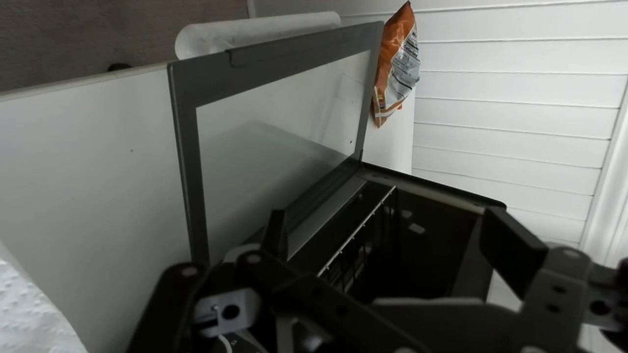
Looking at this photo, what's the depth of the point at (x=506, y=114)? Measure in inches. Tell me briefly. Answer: The distance from the camera to the point at (x=506, y=114) is 40.6in.
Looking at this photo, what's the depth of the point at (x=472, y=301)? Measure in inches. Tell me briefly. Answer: The distance from the camera to the point at (x=472, y=301) is 3.9in.
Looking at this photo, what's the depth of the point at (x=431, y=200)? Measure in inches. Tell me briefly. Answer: The distance from the camera to the point at (x=431, y=200) is 16.4in.
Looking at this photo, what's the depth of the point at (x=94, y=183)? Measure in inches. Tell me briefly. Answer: The distance from the camera to the point at (x=94, y=183) is 8.3in.
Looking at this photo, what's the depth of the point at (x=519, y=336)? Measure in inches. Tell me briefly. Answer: The distance from the camera to the point at (x=519, y=336) is 2.9in.
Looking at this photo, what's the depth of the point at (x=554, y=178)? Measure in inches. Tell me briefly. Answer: The distance from the camera to the point at (x=554, y=178) is 40.9in.
